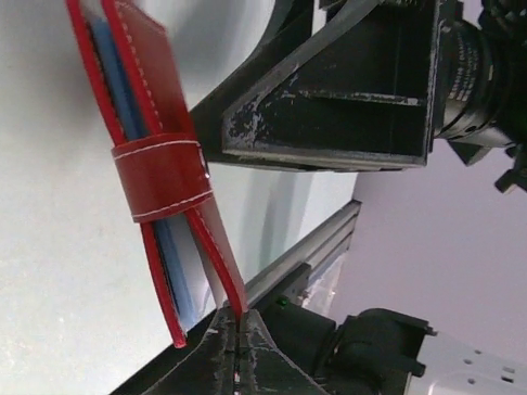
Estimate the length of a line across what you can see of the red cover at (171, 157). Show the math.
Actual span ≈ 2.4 cm
Edges: (120, 174), (200, 149)
Span in the image = √((200 − 120)² + (174 − 149)²) = 84 px
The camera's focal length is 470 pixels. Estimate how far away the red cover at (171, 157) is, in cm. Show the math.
Distance from the camera = focal length × actual span / span in the image = 470 × 2.4 / 84 = 13.4 cm
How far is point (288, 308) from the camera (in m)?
0.44
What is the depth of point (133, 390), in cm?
28.6
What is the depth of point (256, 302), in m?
0.41
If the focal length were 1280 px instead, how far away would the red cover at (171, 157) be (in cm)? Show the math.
Distance from the camera = focal length × actual span / span in the image = 1280 × 2.4 / 84 = 36.6 cm
